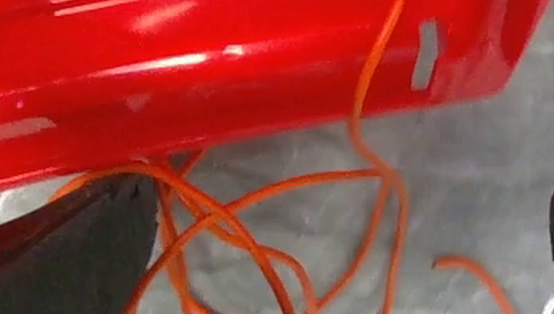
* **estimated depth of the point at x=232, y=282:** 17.2 centimeters
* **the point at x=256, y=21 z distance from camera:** 10.6 centimeters
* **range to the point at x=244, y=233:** 16.0 centimeters
